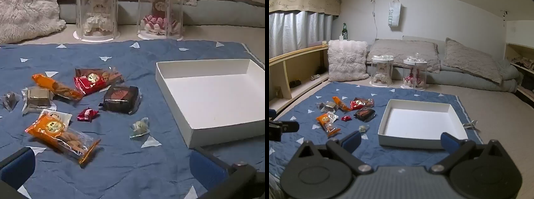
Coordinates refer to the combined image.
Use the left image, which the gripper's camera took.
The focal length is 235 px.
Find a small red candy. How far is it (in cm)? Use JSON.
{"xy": [87, 115], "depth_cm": 49.1}
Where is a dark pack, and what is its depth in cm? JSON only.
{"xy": [121, 99], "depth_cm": 51.7}
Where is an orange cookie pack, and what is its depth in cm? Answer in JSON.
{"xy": [63, 137], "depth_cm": 40.2}
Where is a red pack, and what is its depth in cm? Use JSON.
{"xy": [96, 81], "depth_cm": 59.3}
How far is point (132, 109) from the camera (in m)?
0.522
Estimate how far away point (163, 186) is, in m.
0.346
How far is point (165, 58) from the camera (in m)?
0.723
